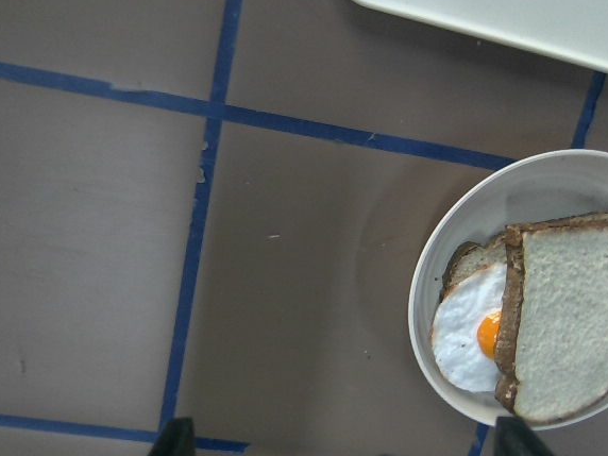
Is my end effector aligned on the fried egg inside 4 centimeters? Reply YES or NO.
NO
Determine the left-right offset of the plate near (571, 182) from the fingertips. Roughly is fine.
right: 16 centimeters
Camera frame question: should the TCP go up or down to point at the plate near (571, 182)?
up
